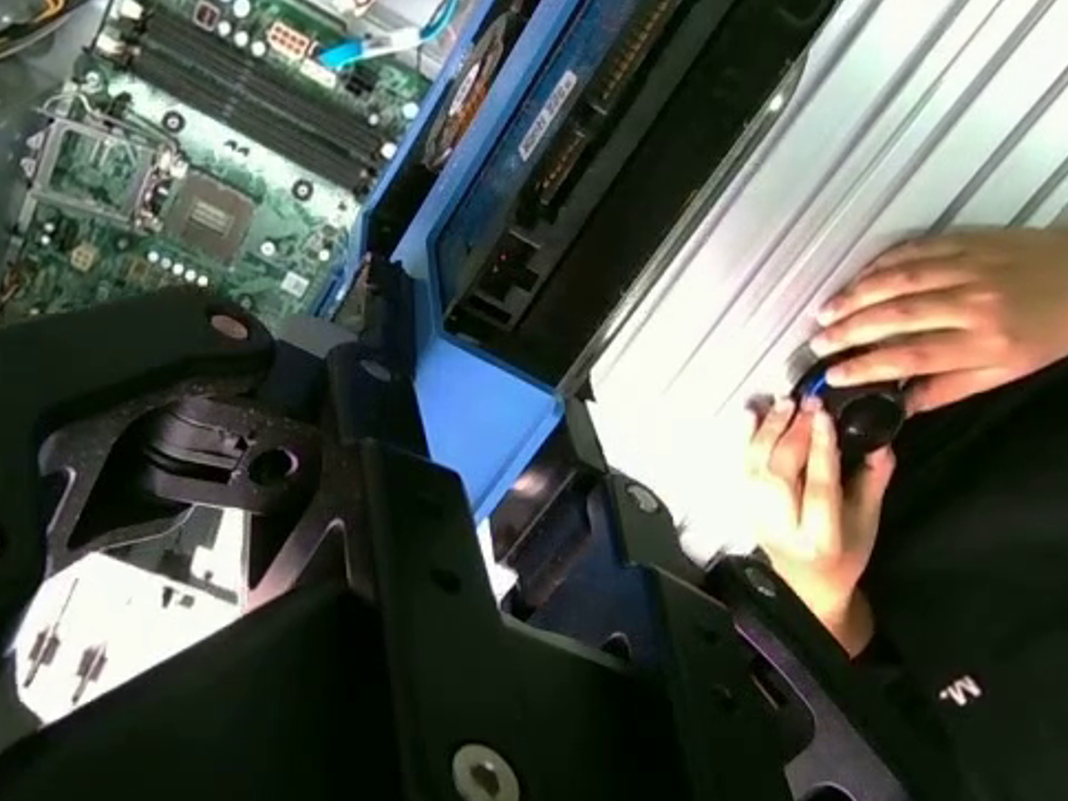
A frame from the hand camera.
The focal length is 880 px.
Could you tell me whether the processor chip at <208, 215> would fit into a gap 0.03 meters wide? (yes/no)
no
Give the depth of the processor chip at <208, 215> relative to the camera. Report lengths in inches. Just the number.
18.8
